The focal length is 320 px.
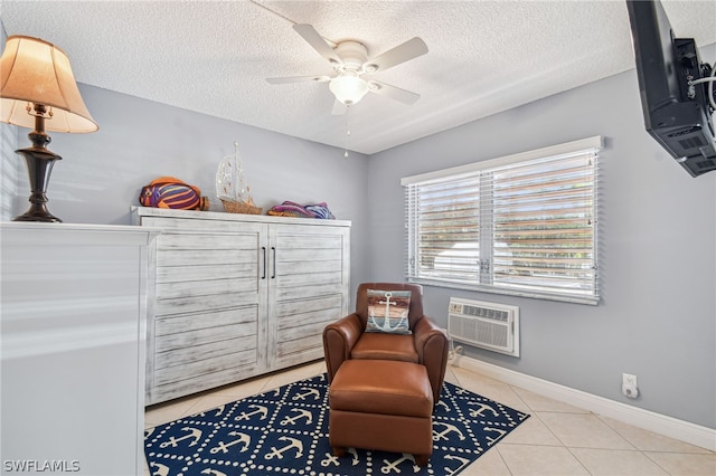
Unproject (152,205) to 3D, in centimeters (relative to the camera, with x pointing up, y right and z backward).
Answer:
(26, -163, -252)

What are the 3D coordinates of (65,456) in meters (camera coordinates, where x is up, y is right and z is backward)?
(-0.66, -0.89, -0.96)

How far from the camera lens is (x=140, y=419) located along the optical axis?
1.06 meters

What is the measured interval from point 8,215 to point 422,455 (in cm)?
296

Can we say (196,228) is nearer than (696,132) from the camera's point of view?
No

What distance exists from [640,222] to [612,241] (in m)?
0.20

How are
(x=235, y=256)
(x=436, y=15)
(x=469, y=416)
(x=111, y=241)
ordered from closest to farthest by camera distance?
(x=111, y=241)
(x=436, y=15)
(x=469, y=416)
(x=235, y=256)

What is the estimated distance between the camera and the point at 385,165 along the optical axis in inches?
163

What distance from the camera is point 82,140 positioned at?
7.99ft

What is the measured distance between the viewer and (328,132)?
350cm

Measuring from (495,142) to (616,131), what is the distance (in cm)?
92

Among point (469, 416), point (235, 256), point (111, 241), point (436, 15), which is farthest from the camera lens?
point (235, 256)

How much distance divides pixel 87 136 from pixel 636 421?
4.50 metres

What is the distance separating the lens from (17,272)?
0.91m

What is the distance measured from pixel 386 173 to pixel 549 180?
196cm

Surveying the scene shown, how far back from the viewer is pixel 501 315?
287 centimetres

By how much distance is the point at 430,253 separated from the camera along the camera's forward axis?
11.7 ft

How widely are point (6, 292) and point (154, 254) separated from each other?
158cm

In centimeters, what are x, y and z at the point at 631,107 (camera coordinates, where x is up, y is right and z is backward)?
(92, 192, -222)

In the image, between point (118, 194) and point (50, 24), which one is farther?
point (118, 194)

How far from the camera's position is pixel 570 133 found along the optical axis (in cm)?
252

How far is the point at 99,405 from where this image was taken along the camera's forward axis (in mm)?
1001
